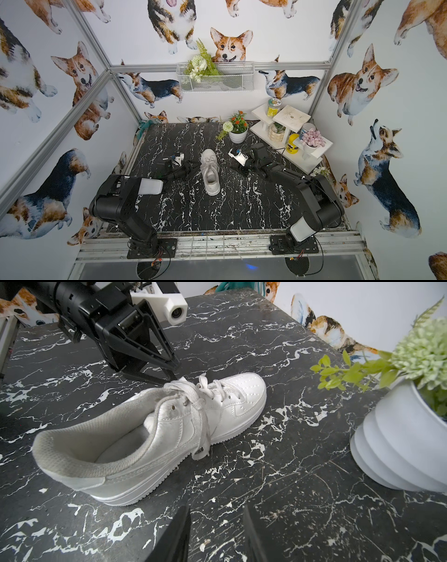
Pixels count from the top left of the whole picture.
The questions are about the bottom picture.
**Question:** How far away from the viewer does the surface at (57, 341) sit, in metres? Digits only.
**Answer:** 0.382

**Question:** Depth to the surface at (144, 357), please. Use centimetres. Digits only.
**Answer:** 19.7

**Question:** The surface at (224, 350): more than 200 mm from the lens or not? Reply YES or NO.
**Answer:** YES.

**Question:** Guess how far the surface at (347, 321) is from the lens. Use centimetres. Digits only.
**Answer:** 37.5

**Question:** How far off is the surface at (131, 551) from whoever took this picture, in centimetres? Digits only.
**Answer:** 18.0

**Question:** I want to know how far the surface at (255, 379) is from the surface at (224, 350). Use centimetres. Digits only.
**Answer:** 16.7

